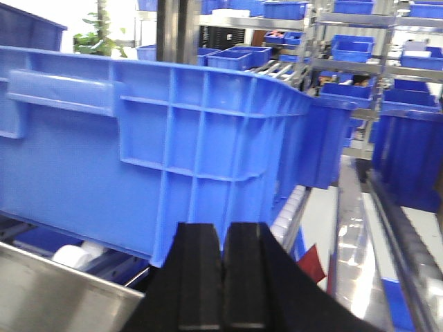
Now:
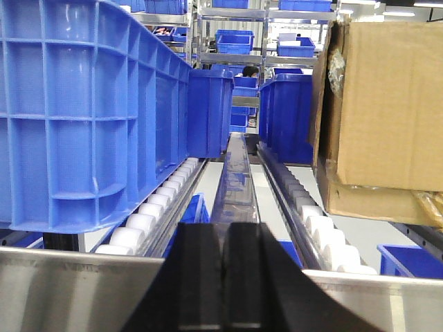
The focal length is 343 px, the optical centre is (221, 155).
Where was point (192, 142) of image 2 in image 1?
[302, 170]
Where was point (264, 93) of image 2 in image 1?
[385, 119]
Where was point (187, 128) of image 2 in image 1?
[300, 157]
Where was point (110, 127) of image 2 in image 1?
[243, 182]
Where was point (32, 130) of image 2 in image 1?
[181, 182]
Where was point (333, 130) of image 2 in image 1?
out of view
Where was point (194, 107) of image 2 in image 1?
[309, 137]
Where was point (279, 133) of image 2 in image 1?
[402, 175]
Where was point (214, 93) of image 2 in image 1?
[333, 125]
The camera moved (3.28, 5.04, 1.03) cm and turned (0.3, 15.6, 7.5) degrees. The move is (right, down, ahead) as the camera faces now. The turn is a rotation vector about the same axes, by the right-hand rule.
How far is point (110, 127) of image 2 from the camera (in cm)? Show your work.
Same point in image 1: (243, 182)
Lens distortion: small
Without the rotation = (243, 182) rotated by (-0.3, -15.6, -7.5) degrees = (152, 187)
Disparity in y = 187 − 127 = 60 px
Pixels from centre = 187 − 155 = 32 px
Depth = (focal length × move down − pixels from centre × move ahead) ÷ disparity = (343 × 5.04 − 32 × 1.03) ÷ 60 = (1728.72 − 32.96) ÷ 60 = 1695.76 ÷ 60 = 28.3 cm
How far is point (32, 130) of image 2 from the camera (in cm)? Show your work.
Same point in image 1: (181, 182)
Lens distortion: small
Without the rotation = (181, 182) rotated by (-0.3, -15.6, -7.5) degrees = (85, 198)
Disparity in y = 198 − 130 = 68 px
Pixels from centre = 198 − 155 = 43 px
Depth = (focal length × move down − pixels from centre × move ahead) ÷ disparity = (343 × 5.04 − 43 × 1.03) ÷ 68 = (1728.72 − 44.29) ÷ 68 = 1684.43 ÷ 68 = 24.8 cm
